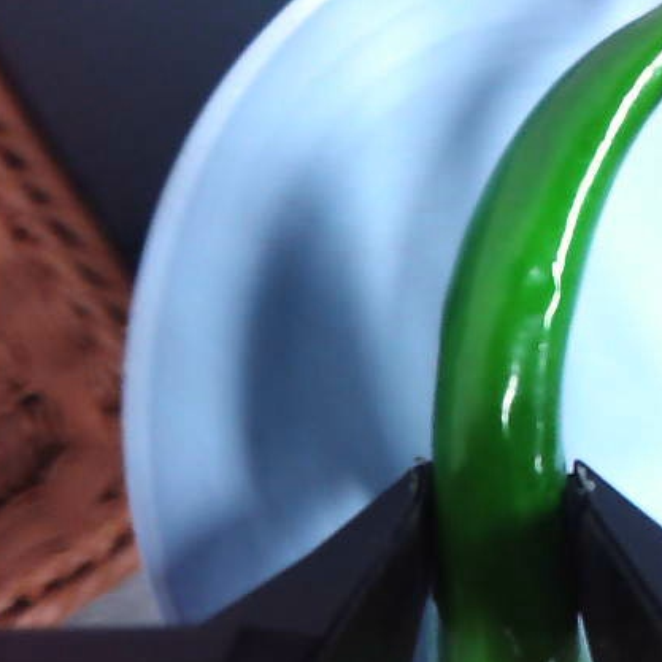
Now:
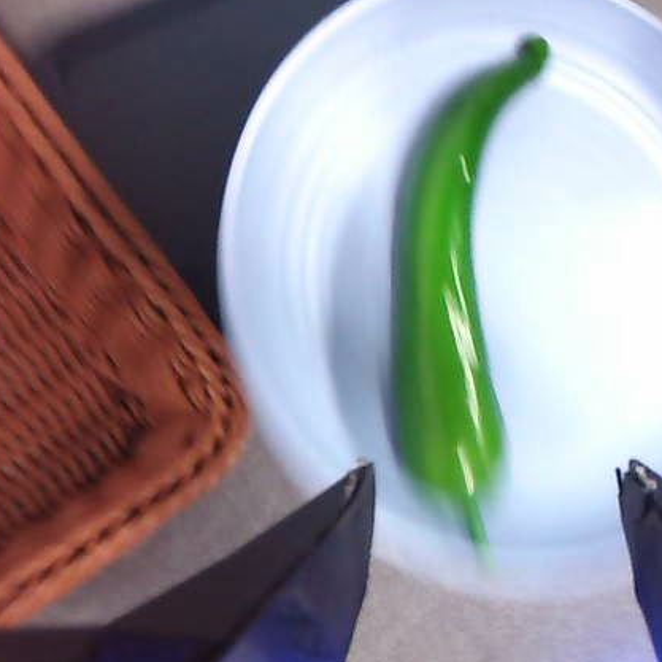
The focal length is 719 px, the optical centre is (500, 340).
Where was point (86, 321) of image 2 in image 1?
out of view
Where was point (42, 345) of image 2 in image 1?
out of view
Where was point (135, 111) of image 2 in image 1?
[84, 10]
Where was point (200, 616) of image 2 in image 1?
on the gripper
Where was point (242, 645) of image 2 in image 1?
on the gripper
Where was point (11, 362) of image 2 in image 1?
out of view
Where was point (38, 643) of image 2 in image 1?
on the gripper
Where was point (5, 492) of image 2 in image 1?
out of view
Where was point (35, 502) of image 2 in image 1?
out of view
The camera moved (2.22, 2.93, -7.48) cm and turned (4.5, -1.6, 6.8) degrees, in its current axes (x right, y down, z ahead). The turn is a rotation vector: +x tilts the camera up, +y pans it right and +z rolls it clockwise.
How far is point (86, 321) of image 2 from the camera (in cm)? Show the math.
Same point in image 1: out of view, so can't triangulate
Depth by eye ~ 28.7 cm
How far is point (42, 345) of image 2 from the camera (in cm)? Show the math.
Same point in image 1: out of view, so can't triangulate
Depth by eye ~ 29.0 cm
